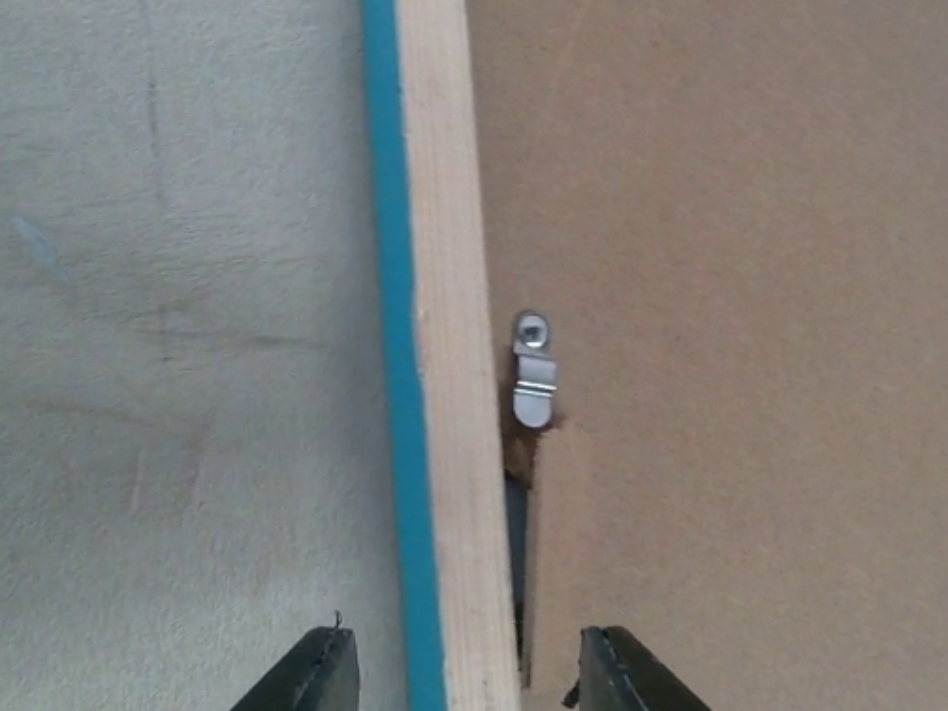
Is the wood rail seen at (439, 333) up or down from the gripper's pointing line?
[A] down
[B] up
B
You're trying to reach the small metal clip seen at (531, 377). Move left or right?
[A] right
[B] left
A
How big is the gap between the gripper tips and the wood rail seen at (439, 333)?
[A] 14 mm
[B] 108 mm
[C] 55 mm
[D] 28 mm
C
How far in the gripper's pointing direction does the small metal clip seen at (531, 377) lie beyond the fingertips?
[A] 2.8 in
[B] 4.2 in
A
